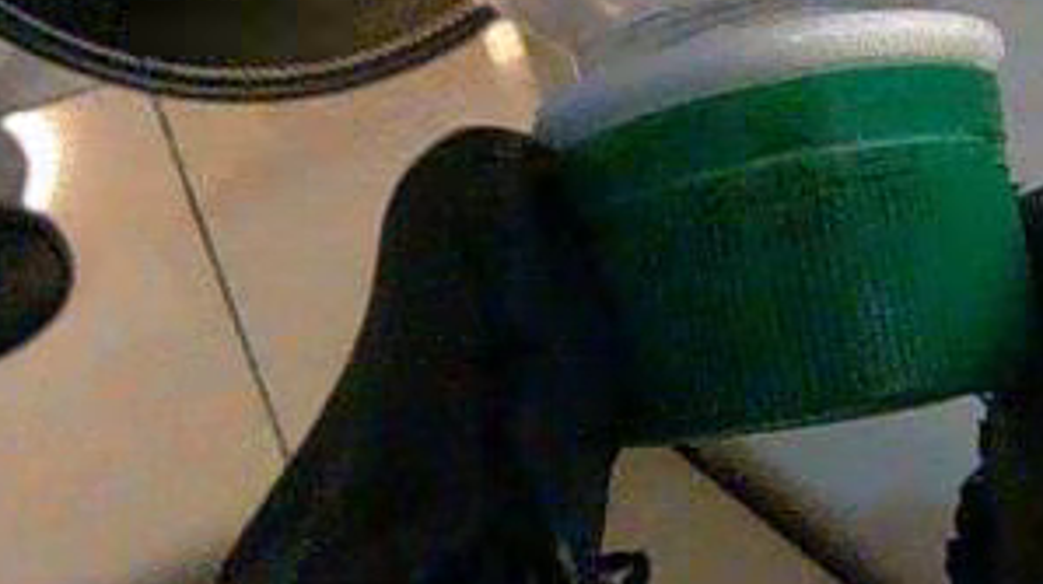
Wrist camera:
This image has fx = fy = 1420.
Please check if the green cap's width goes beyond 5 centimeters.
Nope
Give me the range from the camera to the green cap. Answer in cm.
About 7.9 centimeters
